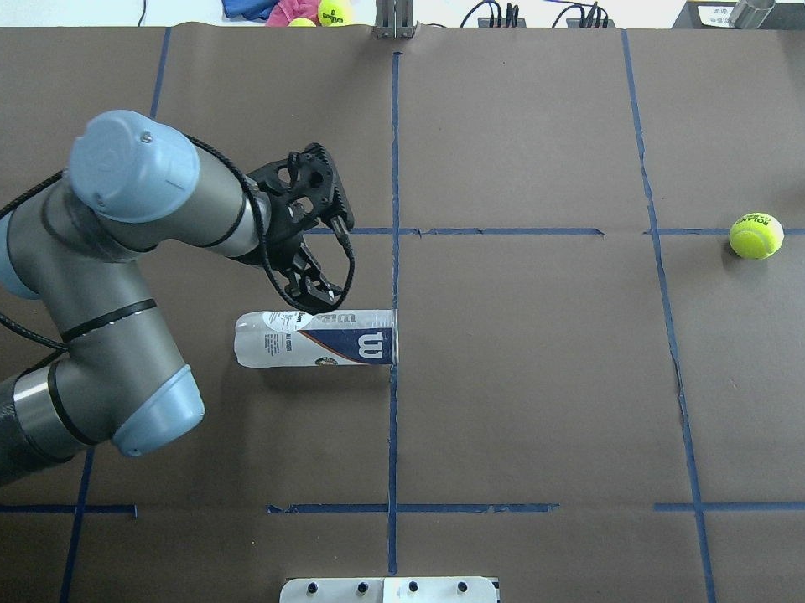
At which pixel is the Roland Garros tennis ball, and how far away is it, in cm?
(753, 235), 83.7 cm
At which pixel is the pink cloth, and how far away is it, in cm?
(286, 11), 115.9 cm
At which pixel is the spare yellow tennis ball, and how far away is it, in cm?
(331, 12), 112.0 cm
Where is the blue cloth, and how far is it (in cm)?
(235, 10), 117.4 cm
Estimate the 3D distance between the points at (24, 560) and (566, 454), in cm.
70.2
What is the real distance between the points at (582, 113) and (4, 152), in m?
0.94
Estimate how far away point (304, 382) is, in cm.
81.2
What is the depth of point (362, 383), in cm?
81.7
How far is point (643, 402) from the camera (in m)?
0.81
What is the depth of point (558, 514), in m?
0.76
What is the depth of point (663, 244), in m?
0.89
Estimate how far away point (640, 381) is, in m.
0.82
